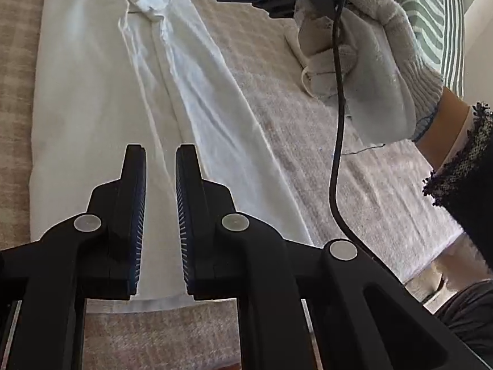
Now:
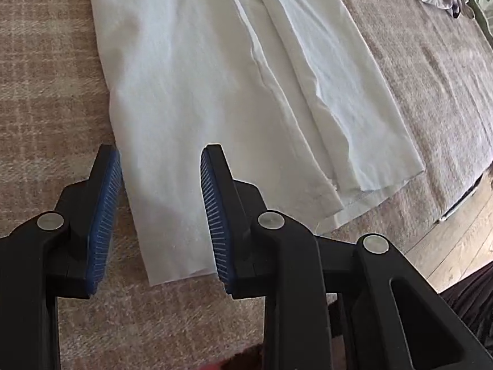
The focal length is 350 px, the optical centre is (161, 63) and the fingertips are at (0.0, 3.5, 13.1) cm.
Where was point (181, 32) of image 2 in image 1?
[98, 134]
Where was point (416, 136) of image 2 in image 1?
[323, 238]
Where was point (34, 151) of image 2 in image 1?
out of view
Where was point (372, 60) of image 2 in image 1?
[277, 171]
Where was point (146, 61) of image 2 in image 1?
[64, 152]
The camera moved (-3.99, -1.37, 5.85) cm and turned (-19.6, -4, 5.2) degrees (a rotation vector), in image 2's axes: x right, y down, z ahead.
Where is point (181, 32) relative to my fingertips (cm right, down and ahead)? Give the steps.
Same point in image 1: (98, 134)
Lens distortion: small
Corrected for the turn = (98, 134) rotated by (19.6, 4, -5.2) degrees = (125, 17)
Disparity in x = 125 − 181 = -56 px
Pixels from centre = 125 − 161 = -36 px
Depth = (focal length × move right − pixels from centre × move ahead) / disparity = (350 × (-3.99) − (-36) × 5.85) / (-56) = (-1396.5 − (-210.6)) / (-56) = -1185.9 / (-56) = 21.2 cm
Right of the camera = (x − centre x) × depth / focal length = (181 − 161) × 21.2 / 350 = 1.2 cm
Down from the camera = (y − centre y) × depth / focal length = (32 − 63) × 21.2 / 350 = -1.9 cm
Offset = (right, down, depth) − fingertips = (1.2, -1.9, 21.2) − (0.0, 3.5, 13.1) = (1.2, -5.4, 8.1) cm
Between the fingers? no
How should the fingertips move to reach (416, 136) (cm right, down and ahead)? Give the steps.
Same point in image 1: (323, 238)
Lens distortion: too large to triangulate
Depth by eye ≈ 23.7 cm
Right of the camera ≈ 22.0 cm
Down from the camera ≈ 6.3 cm
Offset = (right, down, depth) − fingertips = (22.0, 6.3, 23.7) − (0.0, 3.5, 13.1) = (22.0, 2.8, 10.6) cm
Between the fingers? no
